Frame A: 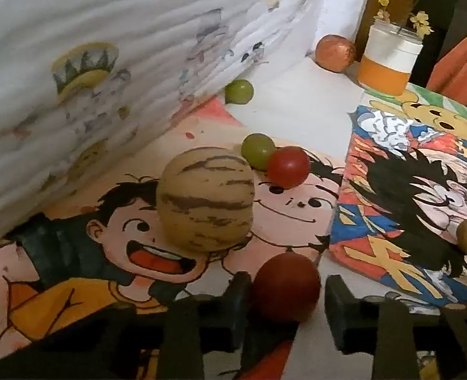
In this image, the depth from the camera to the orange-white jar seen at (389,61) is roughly 18.5 inches.
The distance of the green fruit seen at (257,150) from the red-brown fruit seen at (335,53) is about 13.8 inches.
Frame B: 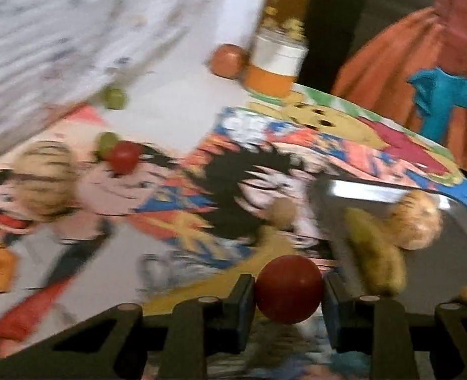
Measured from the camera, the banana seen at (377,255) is 10.1 inches away.
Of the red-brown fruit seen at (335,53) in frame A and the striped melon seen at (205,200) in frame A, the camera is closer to the striped melon.
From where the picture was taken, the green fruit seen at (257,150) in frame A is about 10.1 inches away.
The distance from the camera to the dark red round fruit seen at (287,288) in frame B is 5.1 inches.
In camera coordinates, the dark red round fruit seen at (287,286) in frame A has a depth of 5.8 inches.
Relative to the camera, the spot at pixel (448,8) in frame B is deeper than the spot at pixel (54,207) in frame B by 16.9 inches.
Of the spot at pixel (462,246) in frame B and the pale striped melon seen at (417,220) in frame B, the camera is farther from the spot at pixel (462,246) in frame B.
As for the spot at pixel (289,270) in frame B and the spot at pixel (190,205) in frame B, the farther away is the spot at pixel (190,205) in frame B.
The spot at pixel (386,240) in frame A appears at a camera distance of 8.7 inches.
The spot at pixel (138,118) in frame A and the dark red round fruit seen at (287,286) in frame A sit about 4.5 inches from each other.
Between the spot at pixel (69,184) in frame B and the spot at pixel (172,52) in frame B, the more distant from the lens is the spot at pixel (172,52) in frame B.
